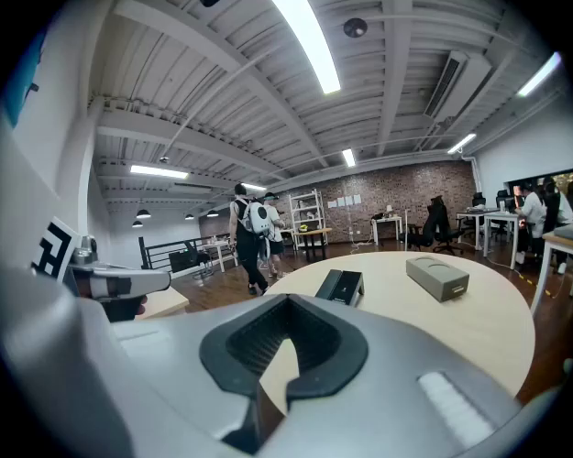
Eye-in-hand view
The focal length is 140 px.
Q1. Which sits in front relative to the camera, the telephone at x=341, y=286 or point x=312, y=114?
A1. Looks like the telephone at x=341, y=286.

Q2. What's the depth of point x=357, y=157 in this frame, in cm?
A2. Around 382.5 centimetres.

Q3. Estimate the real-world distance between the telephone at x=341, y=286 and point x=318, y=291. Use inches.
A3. I get 3.0 inches.

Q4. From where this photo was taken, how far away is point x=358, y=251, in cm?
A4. It's 333.9 centimetres away.

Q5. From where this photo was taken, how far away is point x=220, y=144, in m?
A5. I'd say 2.400 metres.

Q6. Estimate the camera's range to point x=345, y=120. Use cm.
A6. About 219.5 centimetres from the camera.

